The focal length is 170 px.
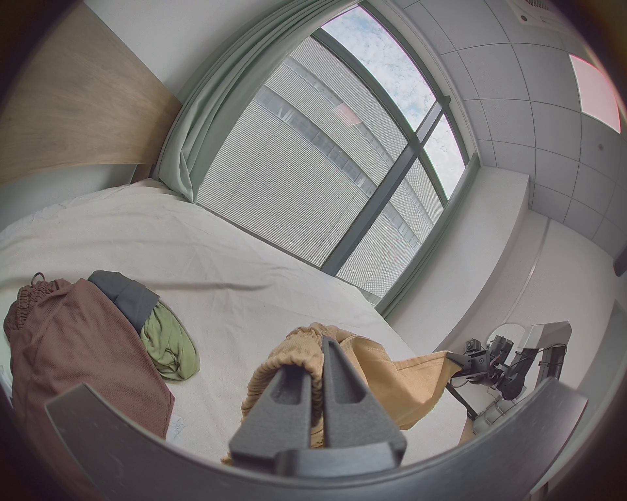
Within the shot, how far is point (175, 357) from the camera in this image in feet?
0.685

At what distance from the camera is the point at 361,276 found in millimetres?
1782

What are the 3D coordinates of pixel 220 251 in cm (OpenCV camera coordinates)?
(-39.0, 0.1, 66.3)

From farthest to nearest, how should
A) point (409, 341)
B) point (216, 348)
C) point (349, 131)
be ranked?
point (409, 341) → point (349, 131) → point (216, 348)

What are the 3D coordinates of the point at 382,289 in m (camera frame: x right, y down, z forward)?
(0.878, 0.484, 2.028)

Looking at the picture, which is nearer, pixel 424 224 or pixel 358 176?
pixel 358 176

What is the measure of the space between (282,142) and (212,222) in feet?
2.363

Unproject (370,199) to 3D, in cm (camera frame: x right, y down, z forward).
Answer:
(55.9, -49.9, 155.2)

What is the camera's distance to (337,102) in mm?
1048

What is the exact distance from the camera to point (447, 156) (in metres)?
1.650

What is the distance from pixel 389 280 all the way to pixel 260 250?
1.676m

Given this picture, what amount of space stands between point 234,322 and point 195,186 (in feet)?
2.968

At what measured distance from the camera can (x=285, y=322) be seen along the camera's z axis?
0.544 meters

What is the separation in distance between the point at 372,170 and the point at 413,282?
4.799 feet

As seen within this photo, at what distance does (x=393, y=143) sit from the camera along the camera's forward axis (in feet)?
4.612

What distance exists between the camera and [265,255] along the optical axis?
0.975m

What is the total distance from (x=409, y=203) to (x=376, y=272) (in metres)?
0.855

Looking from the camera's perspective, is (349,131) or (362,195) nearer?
(349,131)

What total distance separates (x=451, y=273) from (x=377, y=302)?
39.46 inches

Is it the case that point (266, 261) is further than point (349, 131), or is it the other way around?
point (349, 131)

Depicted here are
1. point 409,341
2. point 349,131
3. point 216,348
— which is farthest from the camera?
point 409,341

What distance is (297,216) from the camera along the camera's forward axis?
1329mm

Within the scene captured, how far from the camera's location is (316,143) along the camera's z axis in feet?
3.735
